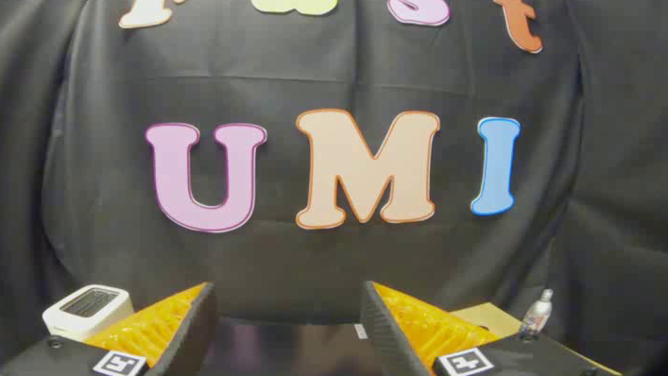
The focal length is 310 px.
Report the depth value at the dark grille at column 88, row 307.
44.3cm

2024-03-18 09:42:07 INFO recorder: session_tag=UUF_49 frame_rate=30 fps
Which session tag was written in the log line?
The session tag in the log line is UUF_49.

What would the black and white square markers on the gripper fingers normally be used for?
They normally help a camera track the position of the fingers.

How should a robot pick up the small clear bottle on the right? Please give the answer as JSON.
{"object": "small clear bottle", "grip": "gently around the body", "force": "light, to avoid crushing it", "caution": "keep it upright in case it holds liquid"}

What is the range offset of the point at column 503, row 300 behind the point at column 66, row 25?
36.3cm

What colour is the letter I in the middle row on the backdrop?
Blue

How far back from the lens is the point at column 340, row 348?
60.5cm

